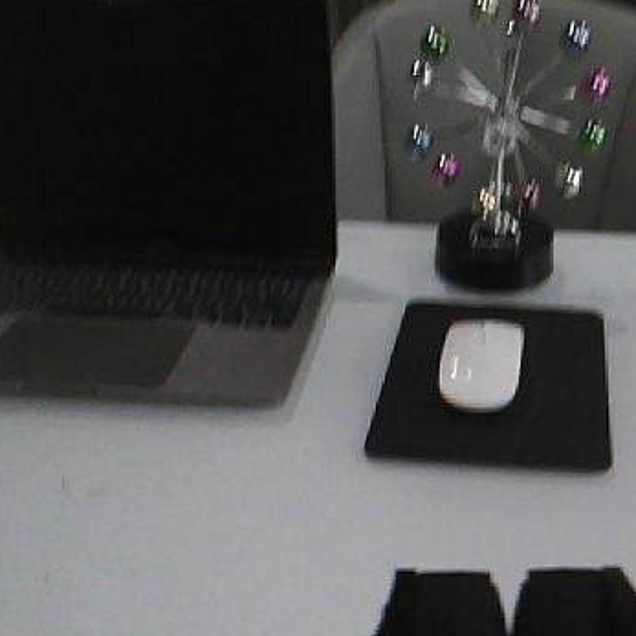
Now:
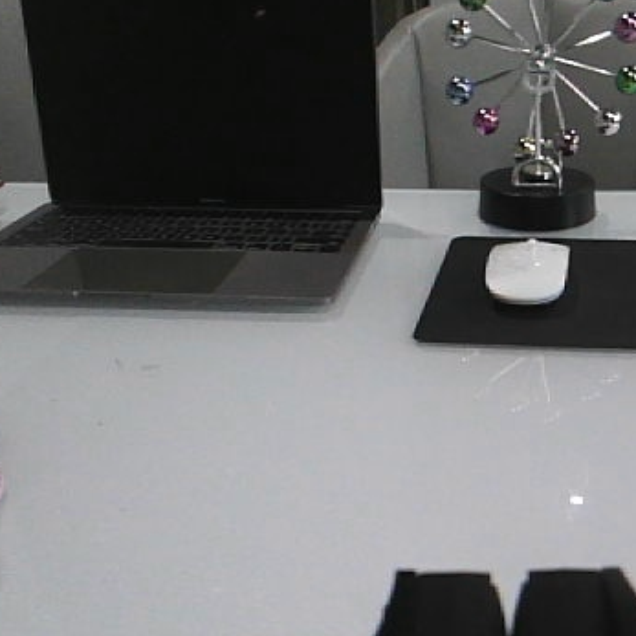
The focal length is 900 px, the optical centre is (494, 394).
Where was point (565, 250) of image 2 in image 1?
[520, 334]
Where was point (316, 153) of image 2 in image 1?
[267, 204]
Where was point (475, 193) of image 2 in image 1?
[433, 233]
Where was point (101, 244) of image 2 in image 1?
[43, 311]
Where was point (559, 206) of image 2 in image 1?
[517, 265]
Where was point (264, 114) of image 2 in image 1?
[213, 164]
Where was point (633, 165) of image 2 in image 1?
[593, 194]
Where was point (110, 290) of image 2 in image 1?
[54, 382]
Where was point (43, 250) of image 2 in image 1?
out of view
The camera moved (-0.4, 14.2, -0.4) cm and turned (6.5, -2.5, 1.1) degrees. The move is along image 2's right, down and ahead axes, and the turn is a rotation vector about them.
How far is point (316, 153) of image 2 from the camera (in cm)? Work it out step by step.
Match in image 1: (267, 204)
Lens distortion: small
Without the rotation = (267, 204) rotated by (-6.5, 2.5, -1.1) degrees = (309, 314)
Disparity in y = 314 − 153 = 161 px
Pixels from centre = 314 − 394 = -80 px
Depth = (focal length × move down − pixels from centre × move ahead) ÷ disparity = (900 × 14.2 − (-80) × (-0.4)) ÷ 161 = (12780 − 32) ÷ 161 = 12748 ÷ 161 = 79.2 cm
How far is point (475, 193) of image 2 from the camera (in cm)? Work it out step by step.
Match in image 1: (433, 233)
Lens distortion: small
Without the rotation = (433, 233) rotated by (-6.5, 2.5, -1.1) degrees = (471, 338)
Disparity in y = 338 − 193 = 145 px
Pixels from centre = 338 − 394 = -56 px
Depth = (focal length × move down − pixels from centre × move ahead) ÷ disparity = (900 × 14.2 − (-56) × (-0.4)) ÷ 145 = (12780 − 22.4) ÷ 145 = 12757.6 ÷ 145 = 88.0 cm
